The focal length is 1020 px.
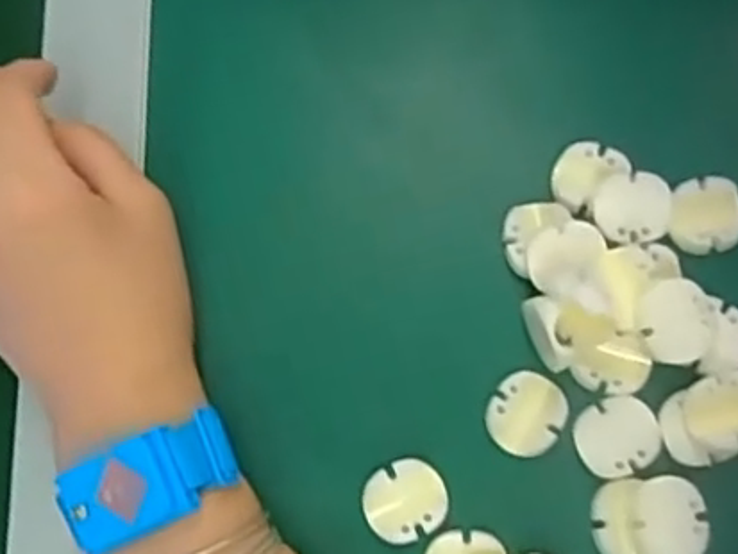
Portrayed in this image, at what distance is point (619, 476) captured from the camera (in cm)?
33.6

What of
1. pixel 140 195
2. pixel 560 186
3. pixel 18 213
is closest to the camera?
pixel 18 213

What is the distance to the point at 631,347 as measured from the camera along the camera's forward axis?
346mm

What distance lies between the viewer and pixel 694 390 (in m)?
0.338

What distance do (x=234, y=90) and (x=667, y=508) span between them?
240 millimetres

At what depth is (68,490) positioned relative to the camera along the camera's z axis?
0.978 feet

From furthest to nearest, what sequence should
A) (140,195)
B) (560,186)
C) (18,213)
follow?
(560,186), (140,195), (18,213)

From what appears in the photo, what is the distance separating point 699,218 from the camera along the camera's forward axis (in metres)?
0.354

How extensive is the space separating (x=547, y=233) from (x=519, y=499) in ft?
0.305

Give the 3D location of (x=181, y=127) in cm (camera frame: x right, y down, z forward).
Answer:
(-7.7, -6.2, 42.3)

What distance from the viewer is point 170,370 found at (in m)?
0.314

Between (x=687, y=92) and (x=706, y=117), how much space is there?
13 millimetres

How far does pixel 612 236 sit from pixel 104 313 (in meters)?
0.174

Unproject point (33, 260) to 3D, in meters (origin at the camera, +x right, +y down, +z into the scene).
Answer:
(-0.097, -0.005, 0.298)

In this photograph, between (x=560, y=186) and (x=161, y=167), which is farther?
(x=161, y=167)

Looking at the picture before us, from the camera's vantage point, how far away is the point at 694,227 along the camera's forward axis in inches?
13.95

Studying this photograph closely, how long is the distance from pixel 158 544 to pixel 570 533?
0.137 meters

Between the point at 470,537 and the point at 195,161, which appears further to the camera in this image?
the point at 195,161

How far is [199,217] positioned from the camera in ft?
1.345

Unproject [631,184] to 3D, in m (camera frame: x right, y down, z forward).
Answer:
(0.093, -0.032, 0.357)

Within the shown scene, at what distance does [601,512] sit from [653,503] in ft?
0.056

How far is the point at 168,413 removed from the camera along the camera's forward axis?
0.312m

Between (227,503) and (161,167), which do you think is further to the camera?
(161,167)
